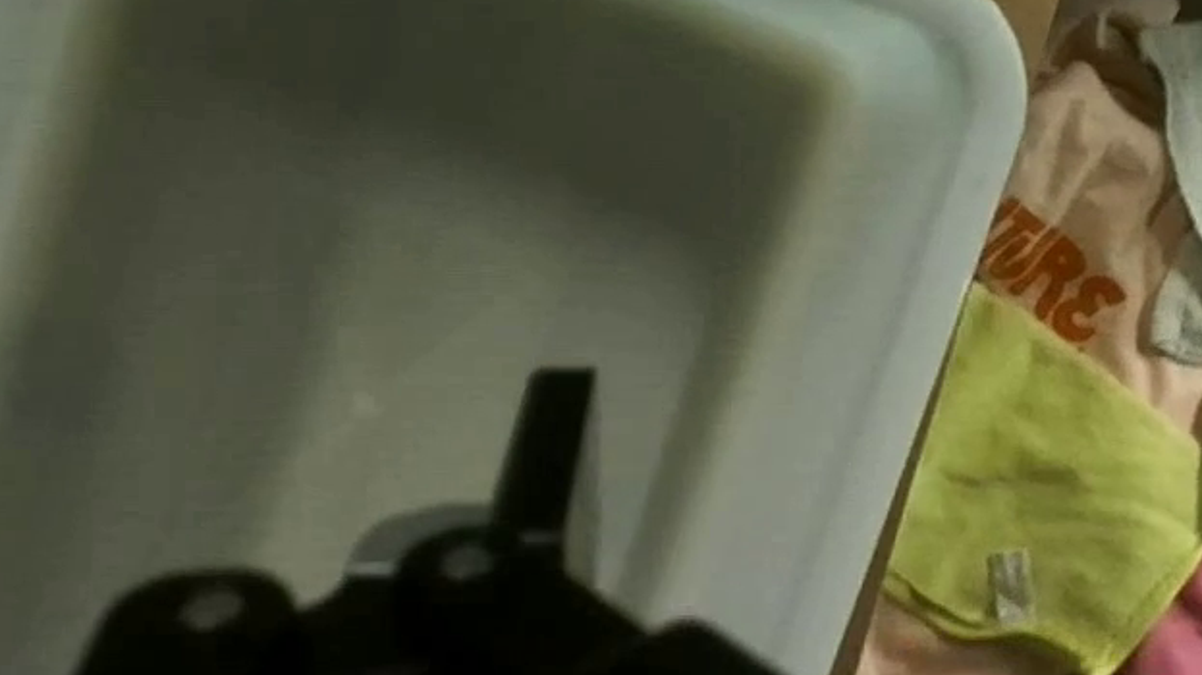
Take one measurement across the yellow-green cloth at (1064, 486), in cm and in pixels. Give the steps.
True span ~ 14.4 cm
Edges: (1016, 634), (1103, 371)
Span in pixels = sqrt((1103 - 1016)**2 + (634 - 371)**2) = 277 px
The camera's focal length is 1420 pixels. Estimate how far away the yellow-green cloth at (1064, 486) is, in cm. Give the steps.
Distance from the camera = focal length * true span / span in pixels = 1420 * 14.4 / 277 = 73.8 cm
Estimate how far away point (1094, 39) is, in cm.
73.1
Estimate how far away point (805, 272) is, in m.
0.437
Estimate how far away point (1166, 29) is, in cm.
74.2
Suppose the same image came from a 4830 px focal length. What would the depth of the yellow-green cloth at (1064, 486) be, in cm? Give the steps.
Distance from the camera = focal length * true span / span in pixels = 4830 * 14.4 / 277 = 251.1 cm
